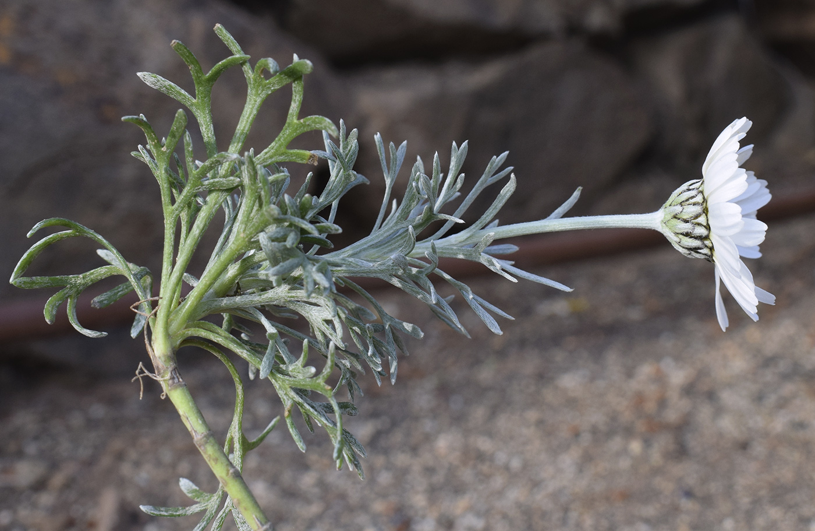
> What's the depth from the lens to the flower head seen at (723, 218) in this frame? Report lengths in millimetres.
182
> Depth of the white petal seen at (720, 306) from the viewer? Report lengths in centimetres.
19.9
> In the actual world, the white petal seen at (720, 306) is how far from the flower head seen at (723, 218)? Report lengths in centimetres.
2.4
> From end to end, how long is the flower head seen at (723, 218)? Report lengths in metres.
0.036
